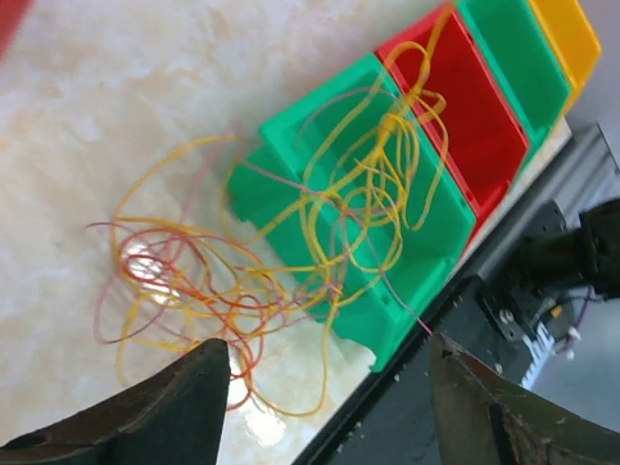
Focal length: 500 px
How should I move, left or right, to get my gripper in line with the glossy red plastic bin near (478, 111)? -> Right.
How far is it, along the gripper's heading, from the fingertips to the glossy red plastic bin near (478, 111)? In m, please. -> 0.319 m.
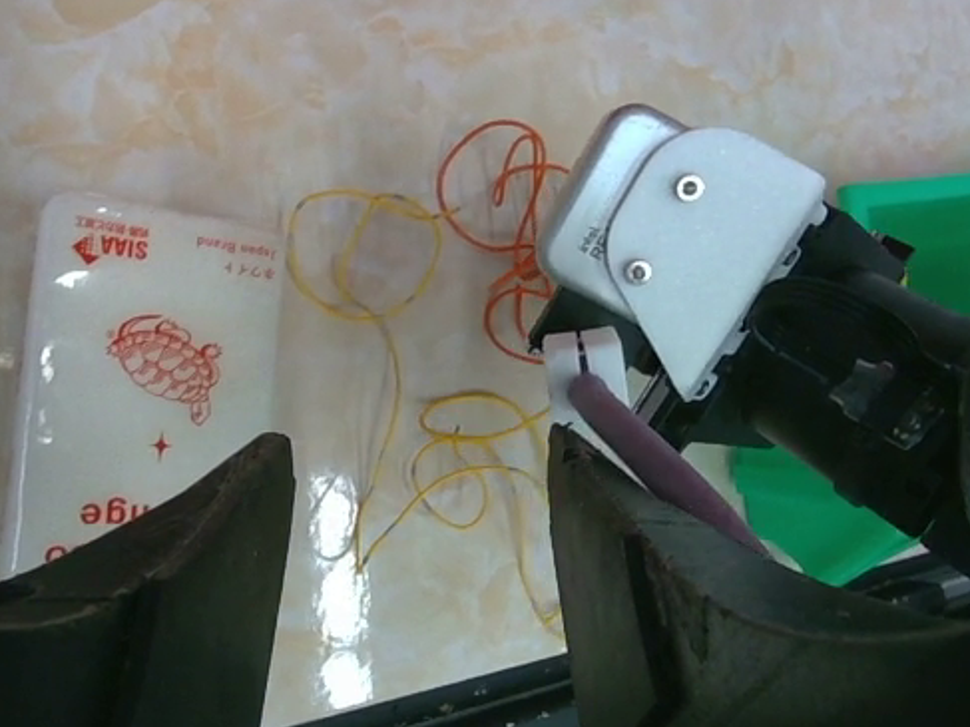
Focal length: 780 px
How should I move, left or right, to get my gripper in line with the card packet near (146, 389)? -> Left.
How far is it, along the gripper's heading, from the fingertips to the card packet near (146, 389)? In m, please. -> 0.048 m.
